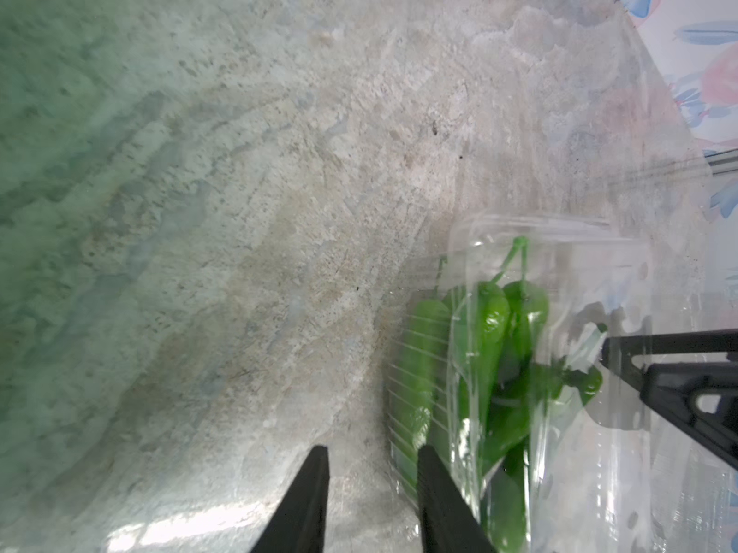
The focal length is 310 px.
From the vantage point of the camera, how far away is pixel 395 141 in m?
0.151

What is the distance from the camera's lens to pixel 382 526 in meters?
0.148

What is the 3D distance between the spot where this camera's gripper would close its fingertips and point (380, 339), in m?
0.058

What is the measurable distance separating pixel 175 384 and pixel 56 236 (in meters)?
0.052

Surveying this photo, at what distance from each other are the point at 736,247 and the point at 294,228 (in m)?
0.827

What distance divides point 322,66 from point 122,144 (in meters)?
0.079

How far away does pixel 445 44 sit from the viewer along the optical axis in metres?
0.170

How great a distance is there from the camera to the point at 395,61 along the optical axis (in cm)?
15.1

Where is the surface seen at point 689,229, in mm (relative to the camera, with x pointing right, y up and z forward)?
(492, 67, 467)

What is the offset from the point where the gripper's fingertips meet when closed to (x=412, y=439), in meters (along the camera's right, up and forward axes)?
(0.016, -0.011, 0.033)

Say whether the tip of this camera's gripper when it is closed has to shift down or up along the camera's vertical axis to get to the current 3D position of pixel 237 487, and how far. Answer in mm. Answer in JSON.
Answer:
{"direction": "down", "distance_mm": 20}

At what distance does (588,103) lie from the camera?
26.6 cm

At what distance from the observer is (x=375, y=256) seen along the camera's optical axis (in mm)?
145

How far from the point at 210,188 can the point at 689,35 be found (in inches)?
22.35

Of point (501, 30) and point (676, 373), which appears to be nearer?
point (676, 373)

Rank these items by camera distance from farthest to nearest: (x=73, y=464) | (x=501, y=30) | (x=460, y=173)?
(x=501, y=30) > (x=460, y=173) > (x=73, y=464)

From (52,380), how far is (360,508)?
12.4 centimetres

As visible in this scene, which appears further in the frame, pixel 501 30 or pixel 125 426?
pixel 501 30

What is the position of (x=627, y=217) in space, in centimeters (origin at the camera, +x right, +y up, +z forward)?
(27.3, 5.8, 32.2)

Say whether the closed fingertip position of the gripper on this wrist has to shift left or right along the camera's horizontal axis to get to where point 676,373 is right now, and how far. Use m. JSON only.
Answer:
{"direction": "right", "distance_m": 0.113}

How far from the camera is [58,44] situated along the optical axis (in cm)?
8.7

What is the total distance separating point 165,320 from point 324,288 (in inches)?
2.21

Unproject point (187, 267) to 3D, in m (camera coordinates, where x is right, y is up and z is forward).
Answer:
(-0.060, 0.003, 0.104)

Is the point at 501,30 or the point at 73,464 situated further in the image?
the point at 501,30

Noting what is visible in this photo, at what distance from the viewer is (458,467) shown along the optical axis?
0.125m

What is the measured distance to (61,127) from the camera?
0.287 feet

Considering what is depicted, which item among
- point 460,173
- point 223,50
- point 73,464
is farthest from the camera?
point 460,173
